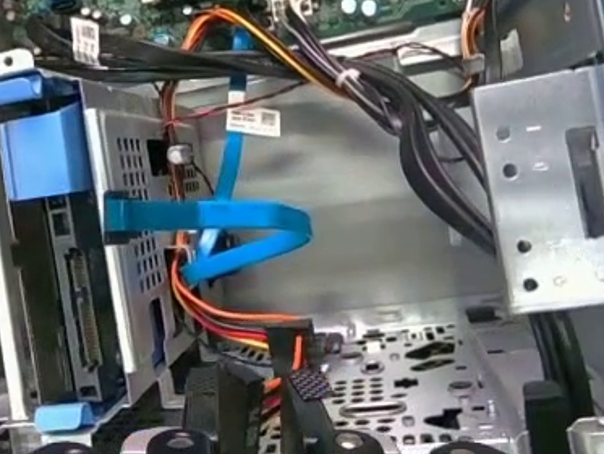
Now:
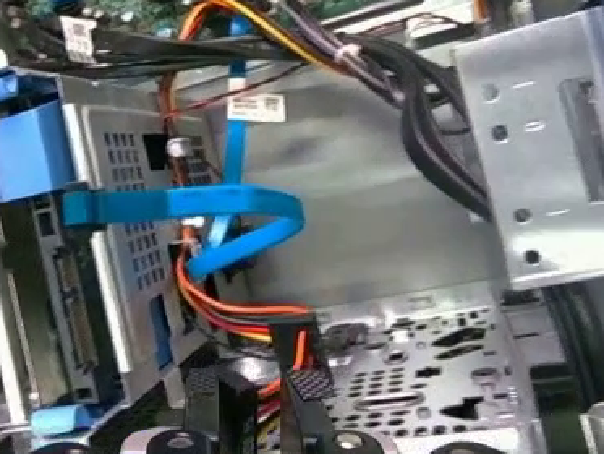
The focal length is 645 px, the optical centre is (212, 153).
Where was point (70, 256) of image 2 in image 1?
[81, 257]
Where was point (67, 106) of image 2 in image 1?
[88, 110]
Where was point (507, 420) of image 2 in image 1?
[490, 431]
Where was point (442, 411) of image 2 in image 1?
[426, 420]
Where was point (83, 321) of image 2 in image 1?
[90, 321]
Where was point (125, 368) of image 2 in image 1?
[130, 368]
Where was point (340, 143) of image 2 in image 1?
[323, 159]
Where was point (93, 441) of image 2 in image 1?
[95, 439]
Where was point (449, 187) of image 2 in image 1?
[445, 212]
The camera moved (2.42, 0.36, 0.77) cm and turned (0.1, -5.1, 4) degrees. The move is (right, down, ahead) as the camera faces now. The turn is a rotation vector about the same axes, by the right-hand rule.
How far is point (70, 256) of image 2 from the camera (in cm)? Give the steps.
Same point in image 1: (81, 257)
Lens distortion: small
With the camera's turn undone = (81, 257) rotated by (-0.1, 5.1, -4) degrees = (147, 264)
Disparity in x = 147 - 70 = 77 px
Pixels from centre = 147 - 212 = -65 px
Depth = (focal length * move right - pixels from centre * move ahead) / disparity = (645 * 2.42 - (-65) * 0.77) / 77 = (1560.9 - (-50.05)) / 77 = 1610.95 / 77 = 20.9 cm
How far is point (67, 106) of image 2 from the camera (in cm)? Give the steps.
Same point in image 1: (88, 110)
Lens distortion: small
With the camera's turn undone = (88, 110) rotated by (-0.1, 5.1, -4) degrees = (144, 118)
Disparity in x = 144 - 67 = 77 px
Pixels from centre = 144 - 212 = -68 px
Depth = (focal length * move right - pixels from centre * move ahead) / disparity = (645 * 2.42 - (-68) * 0.77) / 77 = (1560.9 - (-52.36)) / 77 = 1613.26 / 77 = 21.0 cm
